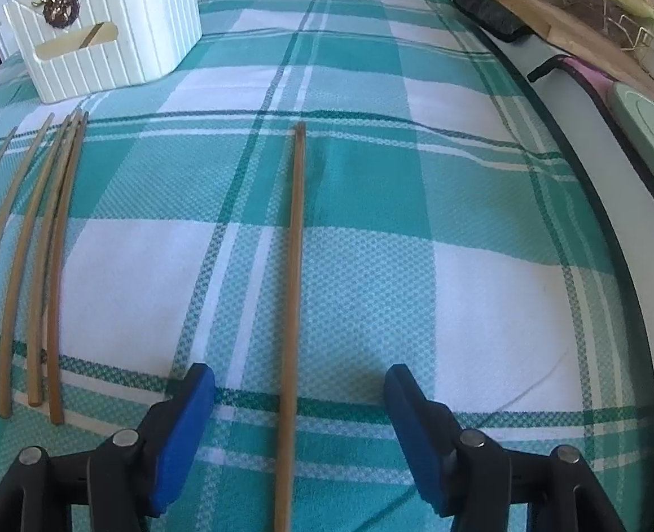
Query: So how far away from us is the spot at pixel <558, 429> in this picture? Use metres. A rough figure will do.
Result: 0.11 m
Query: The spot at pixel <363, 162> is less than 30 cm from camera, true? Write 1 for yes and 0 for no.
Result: 1
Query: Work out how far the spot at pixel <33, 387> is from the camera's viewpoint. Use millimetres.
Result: 101 mm
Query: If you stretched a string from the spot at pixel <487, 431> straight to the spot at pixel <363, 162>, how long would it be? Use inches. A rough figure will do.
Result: 6 in
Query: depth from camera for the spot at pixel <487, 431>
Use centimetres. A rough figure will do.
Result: 11 cm
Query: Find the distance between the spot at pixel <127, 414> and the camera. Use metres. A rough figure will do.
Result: 0.11 m
